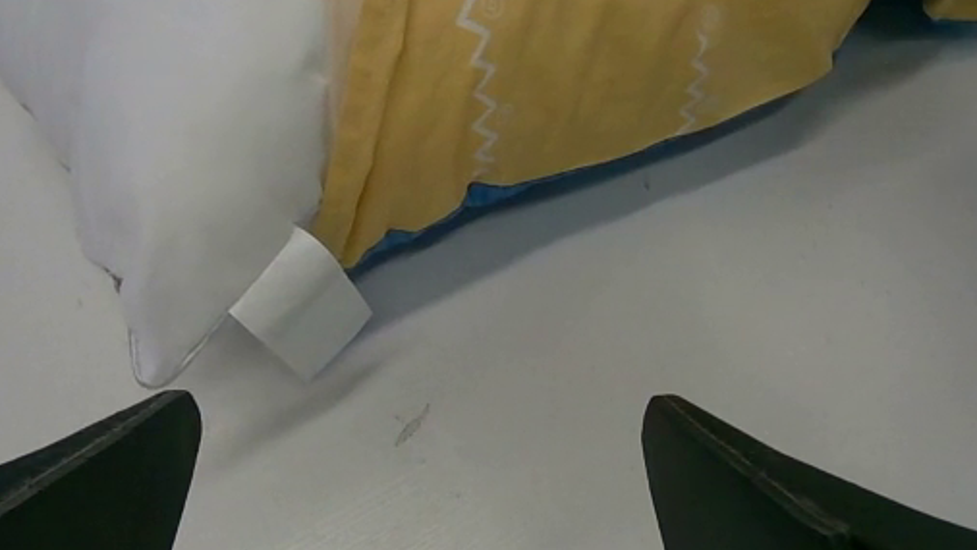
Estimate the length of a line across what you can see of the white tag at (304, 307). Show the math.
Real span ≈ 4.8 cm
Opposite edges: (268, 348), (340, 267)
Span in the image = √((340 − 268)² + (348 − 267)²) = 108 px
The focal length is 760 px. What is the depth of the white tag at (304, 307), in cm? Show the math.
Depth = focal length × real span ÷ span in the image = 760 × 4.8 ÷ 108 = 33.8 cm
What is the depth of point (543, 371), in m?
0.430
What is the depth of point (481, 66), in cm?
32.7
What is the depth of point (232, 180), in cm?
29.6
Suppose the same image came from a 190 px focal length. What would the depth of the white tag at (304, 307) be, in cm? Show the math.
Depth = focal length × real span ÷ span in the image = 190 × 4.8 ÷ 108 = 8.4 cm
